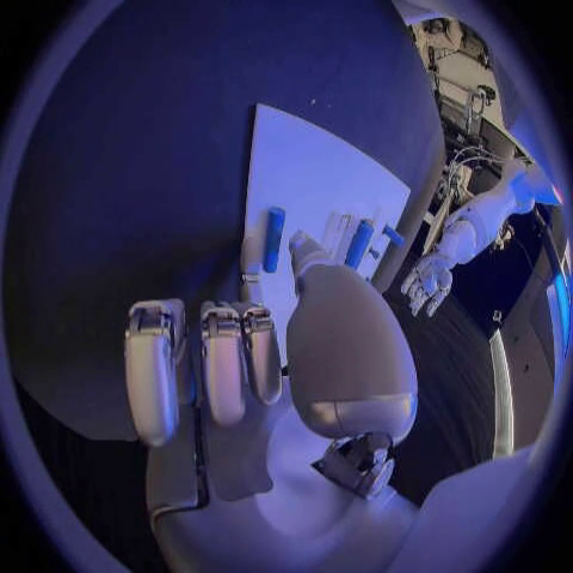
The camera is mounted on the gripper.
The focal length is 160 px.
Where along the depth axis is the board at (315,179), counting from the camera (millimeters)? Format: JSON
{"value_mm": 144}
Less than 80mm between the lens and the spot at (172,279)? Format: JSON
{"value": false}
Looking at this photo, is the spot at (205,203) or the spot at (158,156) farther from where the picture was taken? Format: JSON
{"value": "spot at (205,203)"}
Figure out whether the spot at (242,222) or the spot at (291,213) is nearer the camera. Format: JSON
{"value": "spot at (242,222)"}
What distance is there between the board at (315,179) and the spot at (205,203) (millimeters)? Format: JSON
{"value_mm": 103}
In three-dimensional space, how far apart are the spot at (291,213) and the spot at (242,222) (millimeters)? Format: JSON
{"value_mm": 50}
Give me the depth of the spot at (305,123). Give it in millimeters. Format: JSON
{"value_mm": 105}
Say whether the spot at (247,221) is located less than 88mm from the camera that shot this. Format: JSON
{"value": false}
